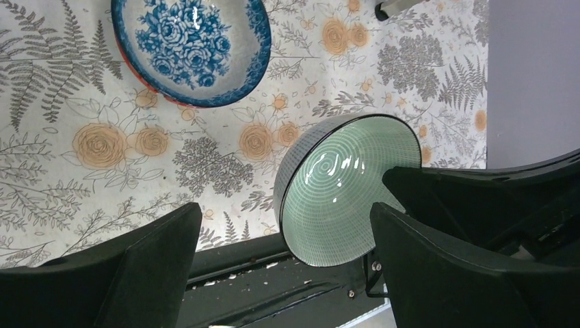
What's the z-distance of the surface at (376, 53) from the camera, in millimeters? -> 409 millimeters
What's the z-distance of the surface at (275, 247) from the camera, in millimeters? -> 352 millimeters
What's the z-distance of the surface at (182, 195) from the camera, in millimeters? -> 290 millimeters
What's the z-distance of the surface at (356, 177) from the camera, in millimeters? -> 228 millimeters
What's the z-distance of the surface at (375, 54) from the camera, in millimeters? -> 407 millimeters
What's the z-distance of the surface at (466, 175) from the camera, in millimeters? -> 184 millimeters
